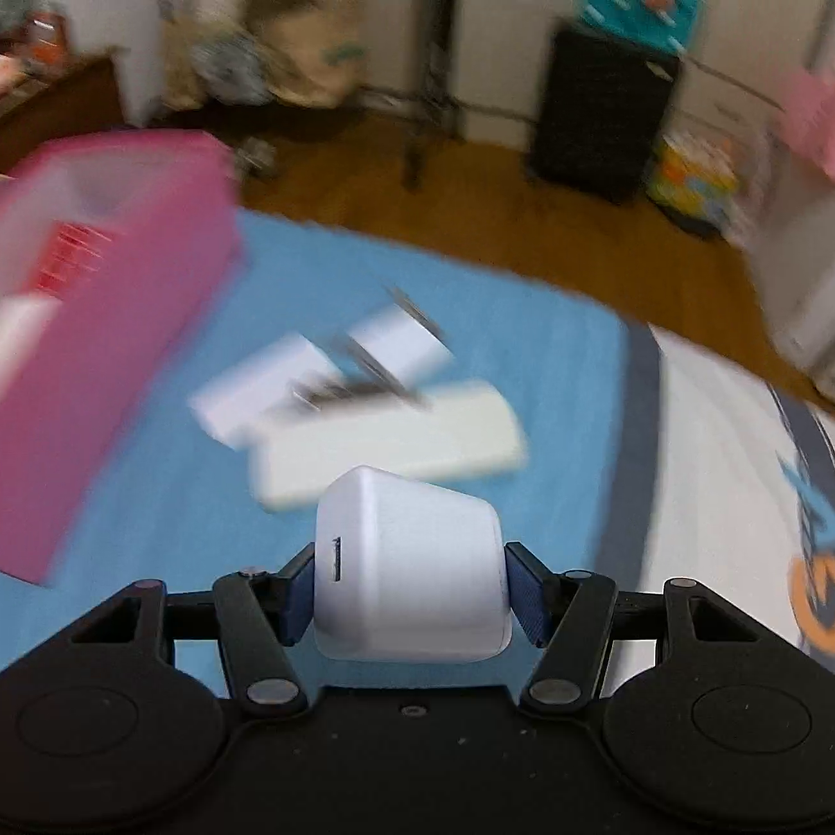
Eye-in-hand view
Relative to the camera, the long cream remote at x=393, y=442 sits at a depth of 0.259m.
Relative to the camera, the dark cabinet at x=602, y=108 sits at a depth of 0.976m.
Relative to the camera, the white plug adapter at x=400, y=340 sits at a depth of 0.308m.
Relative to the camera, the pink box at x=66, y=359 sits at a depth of 0.196m.
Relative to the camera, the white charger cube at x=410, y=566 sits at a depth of 0.118m.
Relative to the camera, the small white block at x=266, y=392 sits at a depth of 0.281m.
